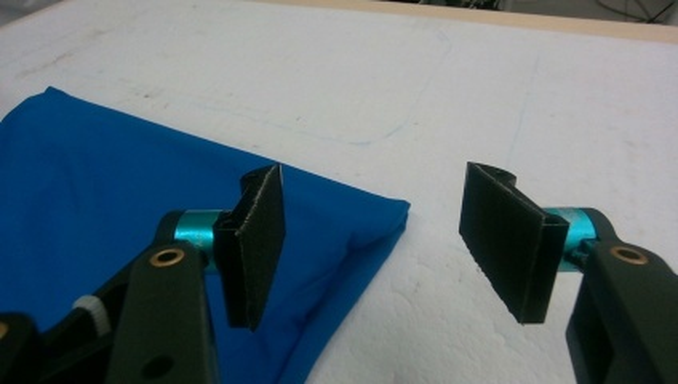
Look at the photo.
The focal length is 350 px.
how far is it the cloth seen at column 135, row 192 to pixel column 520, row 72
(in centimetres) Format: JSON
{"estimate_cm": 29.2}
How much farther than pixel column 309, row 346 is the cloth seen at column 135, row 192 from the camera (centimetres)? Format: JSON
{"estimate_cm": 7.9}
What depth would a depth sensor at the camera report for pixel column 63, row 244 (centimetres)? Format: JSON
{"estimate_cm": 20.2}
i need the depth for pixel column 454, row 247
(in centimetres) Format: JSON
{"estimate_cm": 17.4}
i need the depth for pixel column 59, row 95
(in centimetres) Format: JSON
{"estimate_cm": 30.7}
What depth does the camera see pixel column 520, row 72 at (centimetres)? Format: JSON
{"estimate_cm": 26.9}
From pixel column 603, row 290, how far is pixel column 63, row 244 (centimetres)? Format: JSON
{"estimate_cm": 25.2}
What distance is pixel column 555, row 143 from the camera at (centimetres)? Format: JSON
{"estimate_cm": 21.3}
